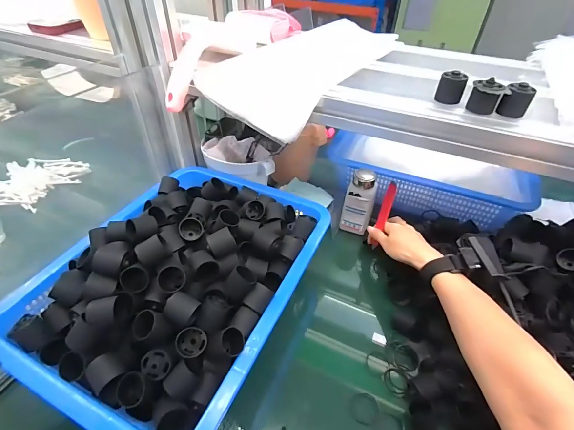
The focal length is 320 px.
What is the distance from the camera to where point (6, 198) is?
698 mm

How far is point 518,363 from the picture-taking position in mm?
305

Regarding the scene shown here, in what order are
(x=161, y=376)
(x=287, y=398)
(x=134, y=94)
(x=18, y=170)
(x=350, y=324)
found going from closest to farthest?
(x=161, y=376) < (x=287, y=398) < (x=134, y=94) < (x=18, y=170) < (x=350, y=324)

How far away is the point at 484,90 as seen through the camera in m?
0.347

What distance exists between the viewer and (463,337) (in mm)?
368

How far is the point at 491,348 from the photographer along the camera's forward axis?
331mm

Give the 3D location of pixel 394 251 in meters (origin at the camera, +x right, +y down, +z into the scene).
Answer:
(0.169, 0.058, 0.499)

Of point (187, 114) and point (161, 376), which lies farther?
point (187, 114)

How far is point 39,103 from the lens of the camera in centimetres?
110.6

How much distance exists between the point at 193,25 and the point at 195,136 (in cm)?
18.4

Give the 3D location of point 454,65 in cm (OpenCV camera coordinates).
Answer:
(26.0, -23.2, 49.4)

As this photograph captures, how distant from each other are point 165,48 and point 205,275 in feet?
1.135

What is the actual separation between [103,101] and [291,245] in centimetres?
111.6

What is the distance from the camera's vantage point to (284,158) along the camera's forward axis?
72.8 cm

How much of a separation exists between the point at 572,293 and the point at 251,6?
720mm

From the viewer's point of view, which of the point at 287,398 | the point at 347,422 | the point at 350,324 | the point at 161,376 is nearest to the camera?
the point at 161,376

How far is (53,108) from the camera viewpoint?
1133 mm

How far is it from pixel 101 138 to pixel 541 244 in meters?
1.439

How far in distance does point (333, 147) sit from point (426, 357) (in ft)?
1.457

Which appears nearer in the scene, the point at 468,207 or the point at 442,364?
the point at 442,364

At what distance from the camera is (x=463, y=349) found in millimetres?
365

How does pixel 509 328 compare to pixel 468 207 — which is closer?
pixel 509 328

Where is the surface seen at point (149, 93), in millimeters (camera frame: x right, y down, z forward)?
(-246, -217, 569)
